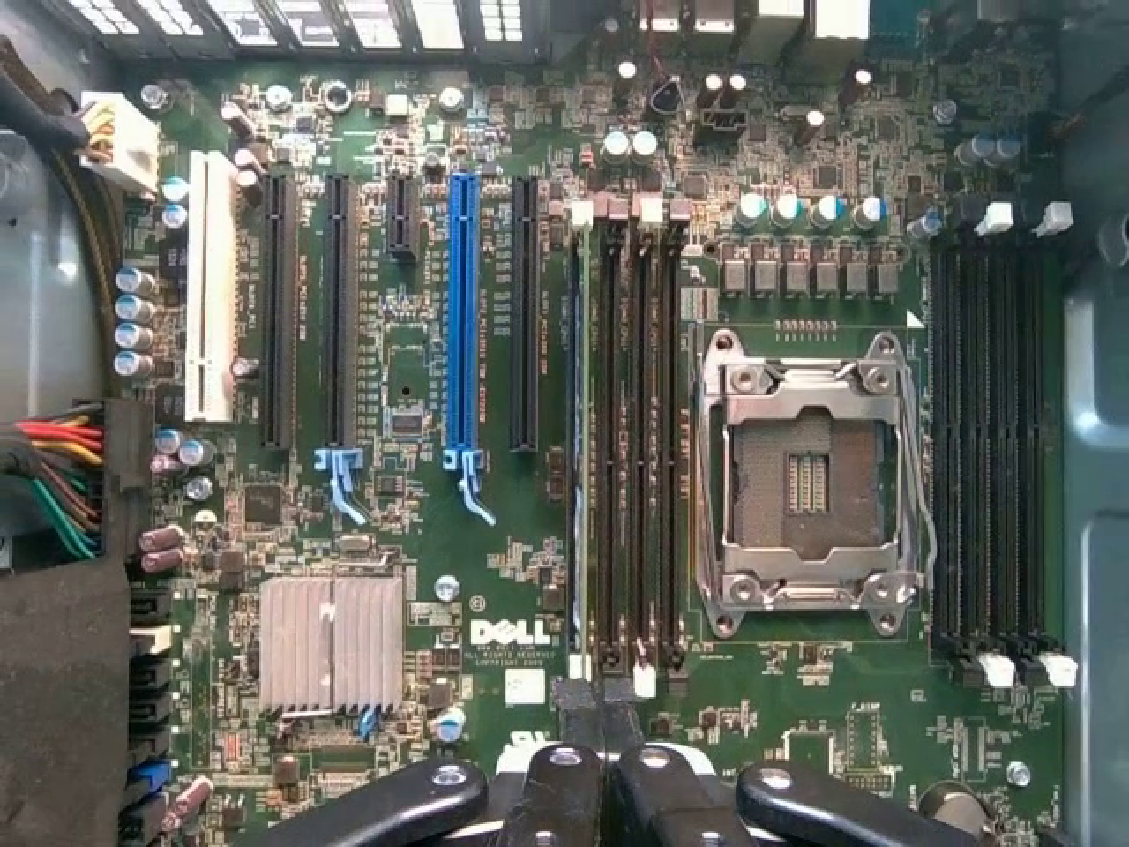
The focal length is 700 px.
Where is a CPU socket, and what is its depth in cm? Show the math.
Pixel: (808, 493)
Edge pixels: (814, 360), (814, 609)
Apparent span = 609 - 360 = 249 px
Actual span ≈ 8.4 cm
Depth = focal length * actual span / apparent span = 700 * 8.4 / 249 = 23.6 cm
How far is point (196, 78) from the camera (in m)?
0.236
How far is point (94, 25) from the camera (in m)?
0.218
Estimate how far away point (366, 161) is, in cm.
23.7
